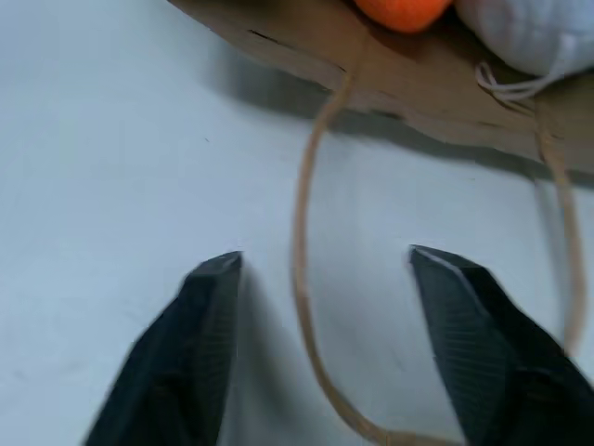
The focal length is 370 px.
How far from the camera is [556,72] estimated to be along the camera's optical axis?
0.400 ft

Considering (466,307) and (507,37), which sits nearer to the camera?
(466,307)

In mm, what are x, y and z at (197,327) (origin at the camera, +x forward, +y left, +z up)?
(67, 17, -19)

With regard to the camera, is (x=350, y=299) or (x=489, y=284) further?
(x=350, y=299)

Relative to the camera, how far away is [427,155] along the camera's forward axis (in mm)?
134

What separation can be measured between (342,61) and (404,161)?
0.133ft

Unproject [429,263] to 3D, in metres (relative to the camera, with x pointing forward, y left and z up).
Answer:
(0.090, -0.034, -0.010)

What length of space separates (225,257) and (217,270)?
12mm

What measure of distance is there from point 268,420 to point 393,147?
96 millimetres

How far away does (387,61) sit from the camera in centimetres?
12.5

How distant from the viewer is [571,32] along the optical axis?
4.44 inches

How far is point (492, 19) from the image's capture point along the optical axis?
4.72 inches

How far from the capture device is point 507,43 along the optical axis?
122 mm

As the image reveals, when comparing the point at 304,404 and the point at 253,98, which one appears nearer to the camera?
the point at 304,404

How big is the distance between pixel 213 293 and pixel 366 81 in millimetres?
85

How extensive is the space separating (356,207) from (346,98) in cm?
3.4

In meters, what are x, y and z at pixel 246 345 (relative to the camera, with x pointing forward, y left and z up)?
(0.096, 0.012, -0.032)

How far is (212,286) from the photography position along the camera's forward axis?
7.5 centimetres

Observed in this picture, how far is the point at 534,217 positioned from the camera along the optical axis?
5.18 inches

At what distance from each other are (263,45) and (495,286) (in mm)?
86

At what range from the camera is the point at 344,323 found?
10.0cm
